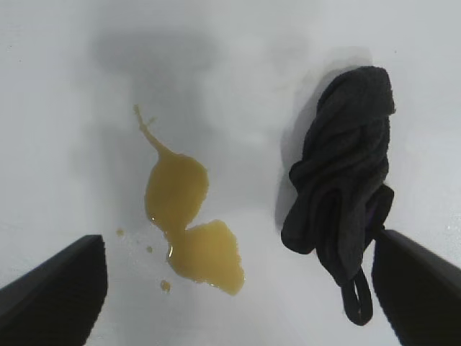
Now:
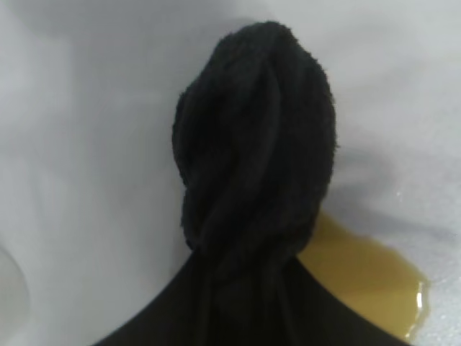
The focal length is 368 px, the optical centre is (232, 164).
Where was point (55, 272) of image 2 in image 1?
[40, 201]
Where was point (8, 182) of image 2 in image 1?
[13, 157]
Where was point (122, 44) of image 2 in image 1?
[62, 78]
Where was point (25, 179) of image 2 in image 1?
[22, 154]
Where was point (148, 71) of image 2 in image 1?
[75, 89]
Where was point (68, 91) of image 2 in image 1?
[39, 105]
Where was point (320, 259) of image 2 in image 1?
[160, 167]
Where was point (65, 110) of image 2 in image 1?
[39, 115]
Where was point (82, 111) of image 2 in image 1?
[46, 114]
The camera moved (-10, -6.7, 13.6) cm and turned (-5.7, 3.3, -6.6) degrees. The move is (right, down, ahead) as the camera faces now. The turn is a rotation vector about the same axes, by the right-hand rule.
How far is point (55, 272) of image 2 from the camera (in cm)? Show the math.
Match in image 1: (40, 201)
Lens distortion: small
Without the rotation = (40, 201) rotated by (5.7, -3.3, 6.6) degrees = (12, 141)
Disparity in y = 141 - 272 = -131 px
Pixels from centre = 141 - 164 = -23 px
Depth = (focal length · move down - pixels from centre · move ahead) / disparity = (368 · (-6.7) - (-23) · 13.6) / (-131) = (-2465.6 - (-312.8)) / (-131) = -2152.8 / (-131) = 16.4 cm
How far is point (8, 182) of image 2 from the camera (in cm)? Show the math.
Match in image 1: (13, 157)
Lens distortion: small
Without the rotation = (13, 157) rotated by (5.7, -3.3, 6.6) degrees = (-15, 92)
Disparity in y = 92 - 182 = -90 px
Pixels from centre = 92 - 164 = -72 px
Depth = (focal length · move down - pixels from centre · move ahead) / disparity = (368 · (-6.7) - (-72) · 13.6) / (-90) = (-2465.6 - (-979.2)) / (-90) = -1486.4 / (-90) = 16.5 cm
